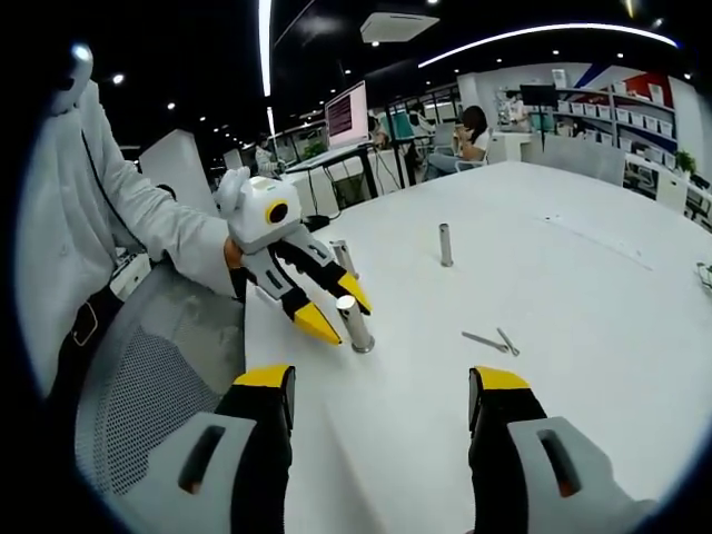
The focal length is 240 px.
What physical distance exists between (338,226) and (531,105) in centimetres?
412.5

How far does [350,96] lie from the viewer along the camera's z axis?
0.72 meters

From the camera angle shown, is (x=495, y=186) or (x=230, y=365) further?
(x=495, y=186)

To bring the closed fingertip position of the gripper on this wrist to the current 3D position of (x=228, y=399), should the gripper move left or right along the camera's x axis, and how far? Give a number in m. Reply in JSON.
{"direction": "left", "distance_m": 0.080}

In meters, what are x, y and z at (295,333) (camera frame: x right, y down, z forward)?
(-0.097, 0.084, 0.287)

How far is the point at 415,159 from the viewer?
9.388 ft

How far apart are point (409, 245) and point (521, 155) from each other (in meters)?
4.10

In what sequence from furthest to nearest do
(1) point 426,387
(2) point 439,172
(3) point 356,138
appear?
1. (2) point 439,172
2. (3) point 356,138
3. (1) point 426,387

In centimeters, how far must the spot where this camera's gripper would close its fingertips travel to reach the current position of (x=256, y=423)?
7.2

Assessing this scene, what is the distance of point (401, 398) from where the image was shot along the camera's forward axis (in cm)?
18.3

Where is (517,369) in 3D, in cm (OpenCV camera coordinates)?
(13.5, 9.2, 17.0)

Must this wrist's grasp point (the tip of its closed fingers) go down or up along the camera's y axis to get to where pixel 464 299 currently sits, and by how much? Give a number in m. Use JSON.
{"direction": "up", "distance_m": 0.024}

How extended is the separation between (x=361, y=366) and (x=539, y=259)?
294 mm

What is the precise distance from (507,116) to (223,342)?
5.25m

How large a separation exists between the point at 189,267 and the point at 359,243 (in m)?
0.32

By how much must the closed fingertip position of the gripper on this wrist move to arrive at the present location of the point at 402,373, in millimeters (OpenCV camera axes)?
(26, 37, 80)

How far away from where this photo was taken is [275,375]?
0.423 ft

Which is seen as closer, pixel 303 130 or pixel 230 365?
pixel 230 365

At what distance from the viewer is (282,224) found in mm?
229

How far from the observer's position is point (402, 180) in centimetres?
198.5

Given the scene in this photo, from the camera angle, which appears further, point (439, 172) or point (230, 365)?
point (439, 172)

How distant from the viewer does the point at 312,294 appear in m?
0.36

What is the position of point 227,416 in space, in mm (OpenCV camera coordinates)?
(-68, 71, 80)

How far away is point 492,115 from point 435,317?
5.55 meters

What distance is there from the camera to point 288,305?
0.683 feet

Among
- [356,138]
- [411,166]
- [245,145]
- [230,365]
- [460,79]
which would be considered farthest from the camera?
[245,145]

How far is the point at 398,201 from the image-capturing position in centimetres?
65.3
